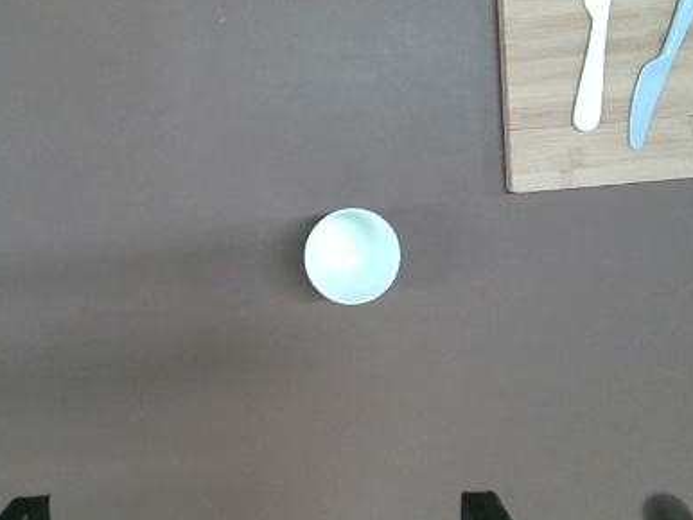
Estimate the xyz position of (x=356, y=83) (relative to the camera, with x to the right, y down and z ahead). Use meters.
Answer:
(0.008, -0.155, 0.607)

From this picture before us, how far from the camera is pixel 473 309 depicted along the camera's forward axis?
65.0 cm

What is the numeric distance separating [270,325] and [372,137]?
0.194m

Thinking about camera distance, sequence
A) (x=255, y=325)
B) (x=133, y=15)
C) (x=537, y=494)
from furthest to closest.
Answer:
1. (x=537, y=494)
2. (x=255, y=325)
3. (x=133, y=15)

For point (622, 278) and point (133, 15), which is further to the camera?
point (622, 278)

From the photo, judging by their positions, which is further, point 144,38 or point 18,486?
point 18,486

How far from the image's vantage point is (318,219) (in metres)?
0.625

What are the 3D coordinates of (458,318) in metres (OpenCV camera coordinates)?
(0.102, 0.054, 0.650)

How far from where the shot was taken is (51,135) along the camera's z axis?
59.5 centimetres

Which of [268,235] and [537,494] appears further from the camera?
[537,494]

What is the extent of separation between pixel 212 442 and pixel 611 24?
51.7 cm

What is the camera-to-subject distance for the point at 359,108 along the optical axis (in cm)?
61.1

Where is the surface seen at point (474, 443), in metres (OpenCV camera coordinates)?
(0.121, 0.175, 0.673)

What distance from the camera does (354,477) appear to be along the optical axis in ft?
2.199

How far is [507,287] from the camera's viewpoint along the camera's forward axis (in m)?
0.649

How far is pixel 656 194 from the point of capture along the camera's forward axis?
2.110 ft

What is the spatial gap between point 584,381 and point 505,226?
0.551 feet

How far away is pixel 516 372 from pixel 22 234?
47.2cm

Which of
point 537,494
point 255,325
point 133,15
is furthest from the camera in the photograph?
point 537,494

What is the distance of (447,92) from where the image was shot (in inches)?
24.19

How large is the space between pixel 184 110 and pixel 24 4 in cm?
16.2

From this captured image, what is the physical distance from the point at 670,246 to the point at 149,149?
480 mm

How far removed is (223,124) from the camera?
0.605 meters
